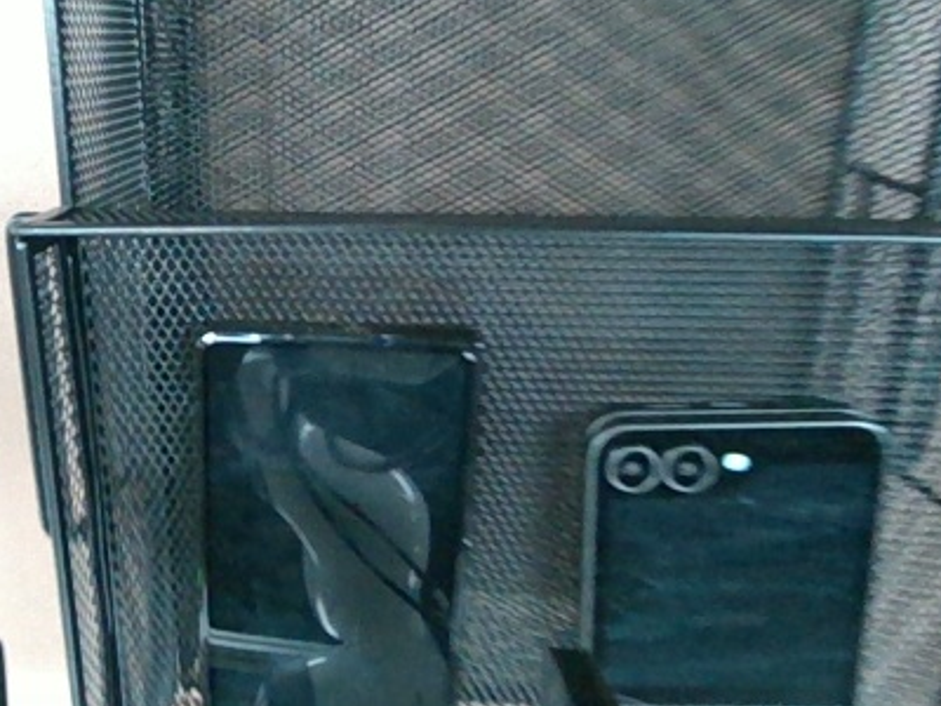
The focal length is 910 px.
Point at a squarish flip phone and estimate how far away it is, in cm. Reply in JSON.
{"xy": [737, 558], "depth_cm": 22.5}
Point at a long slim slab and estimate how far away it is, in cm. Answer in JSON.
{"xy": [337, 582], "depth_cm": 23.8}
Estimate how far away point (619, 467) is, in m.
0.222
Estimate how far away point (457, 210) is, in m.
0.342
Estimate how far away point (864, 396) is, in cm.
31.3
